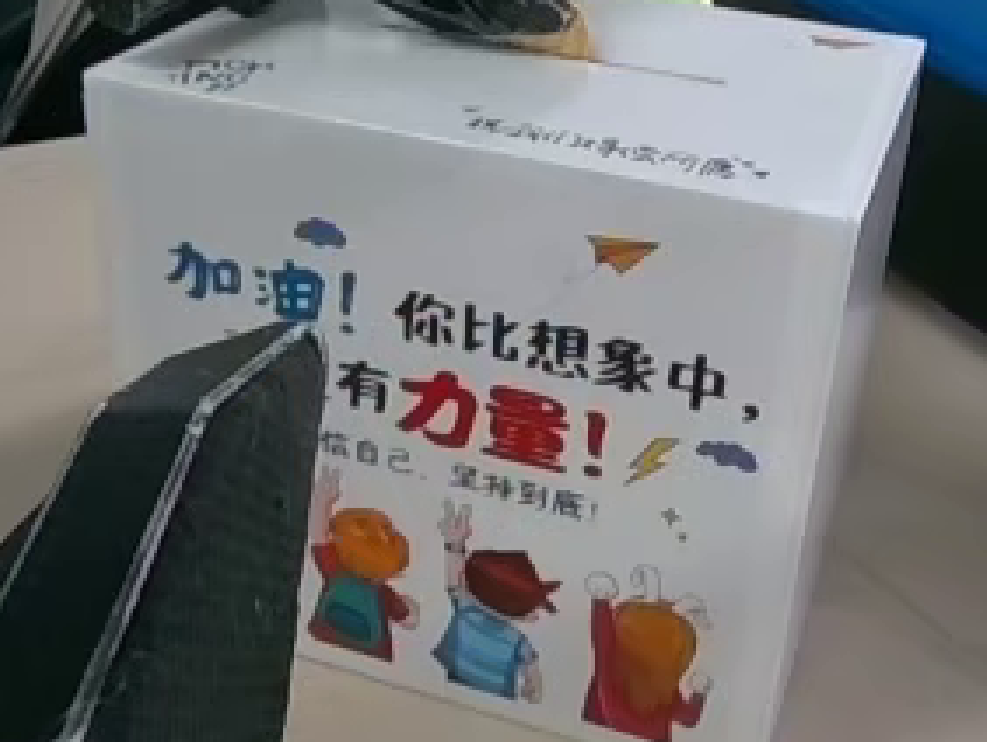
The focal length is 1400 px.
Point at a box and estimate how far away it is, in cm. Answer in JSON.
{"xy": [586, 281], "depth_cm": 27.2}
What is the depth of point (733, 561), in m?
0.28
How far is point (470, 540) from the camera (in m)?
0.30
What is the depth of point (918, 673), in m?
0.34
